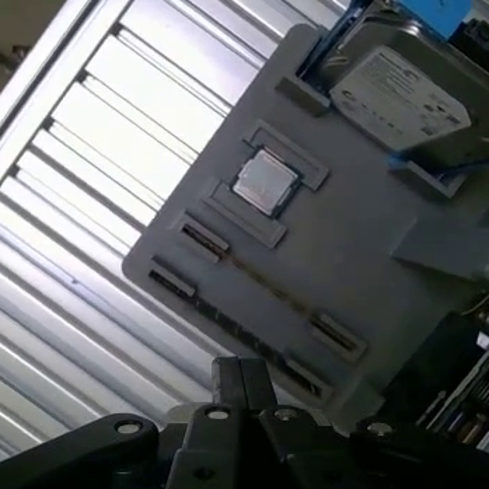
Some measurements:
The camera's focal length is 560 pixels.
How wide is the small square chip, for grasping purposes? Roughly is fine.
Around 4 centimetres.
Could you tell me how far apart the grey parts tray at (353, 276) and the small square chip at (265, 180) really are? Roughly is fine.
Around 9 centimetres.
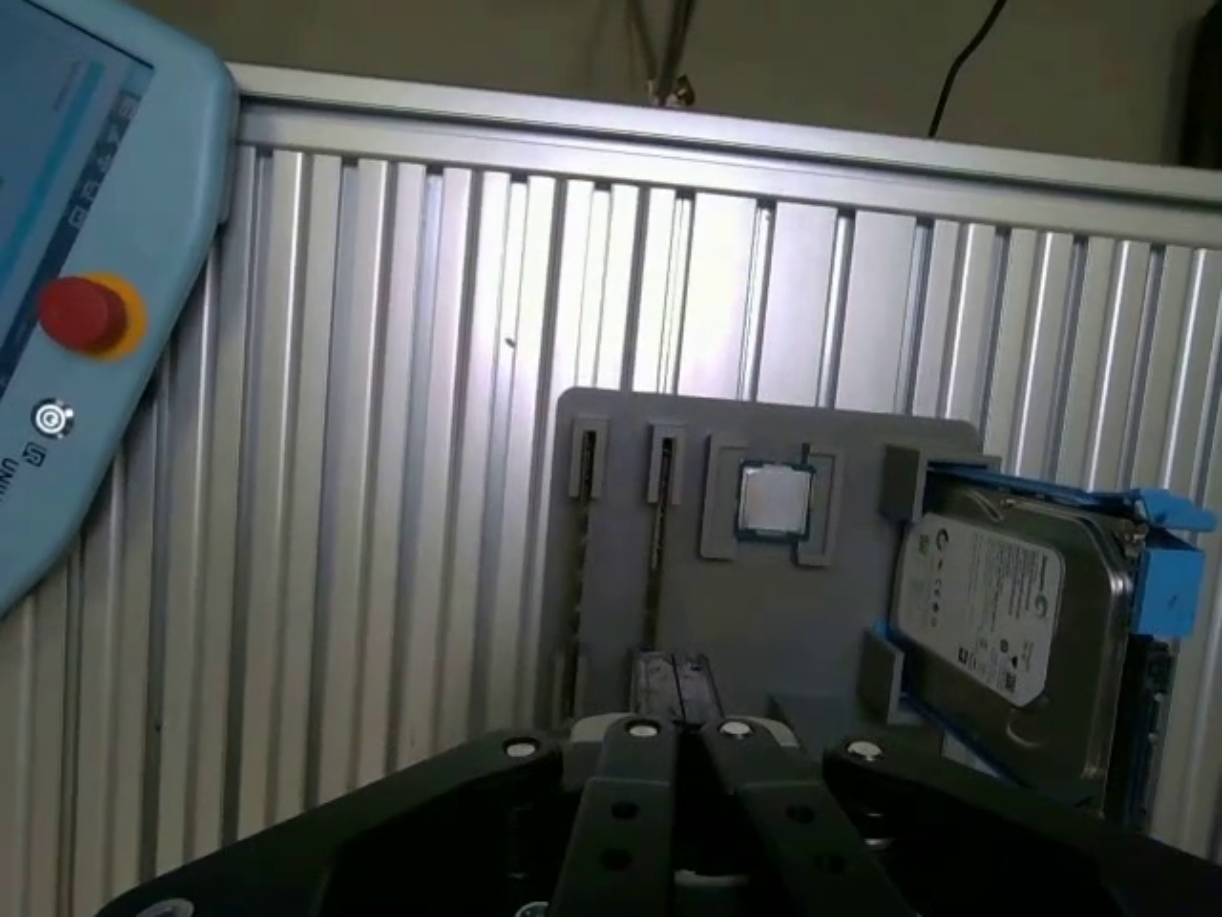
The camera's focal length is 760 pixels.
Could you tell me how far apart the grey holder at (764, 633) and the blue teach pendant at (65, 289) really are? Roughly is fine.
Around 34 centimetres.
